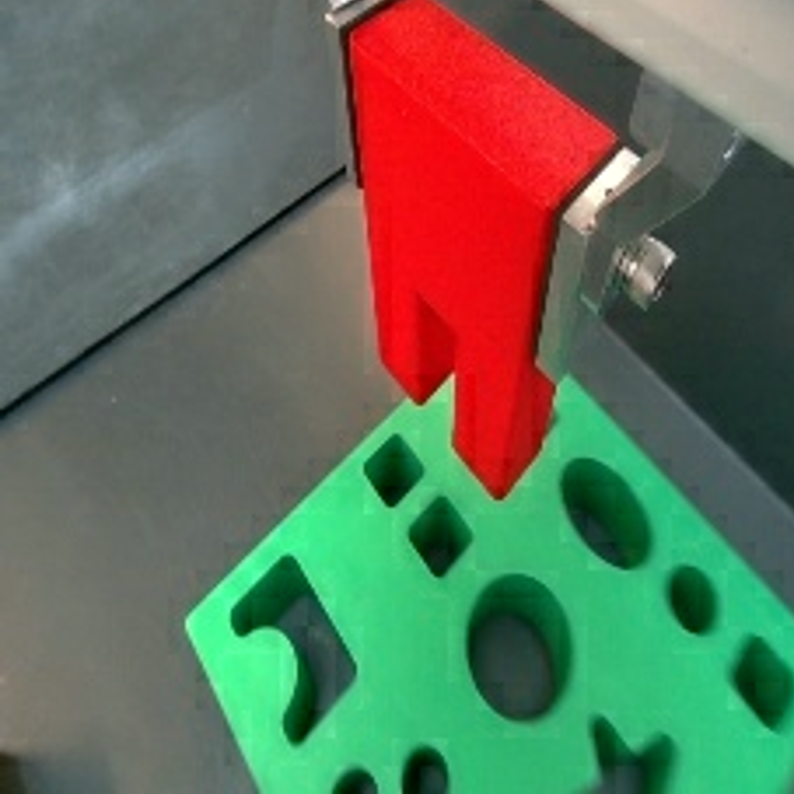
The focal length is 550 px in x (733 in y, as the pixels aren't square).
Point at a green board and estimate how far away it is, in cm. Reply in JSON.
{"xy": [351, 648], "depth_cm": 26.5}
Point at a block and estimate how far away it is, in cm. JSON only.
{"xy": [470, 162], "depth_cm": 11.8}
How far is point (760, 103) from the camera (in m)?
0.068
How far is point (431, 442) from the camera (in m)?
0.315
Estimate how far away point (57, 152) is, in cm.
38.8
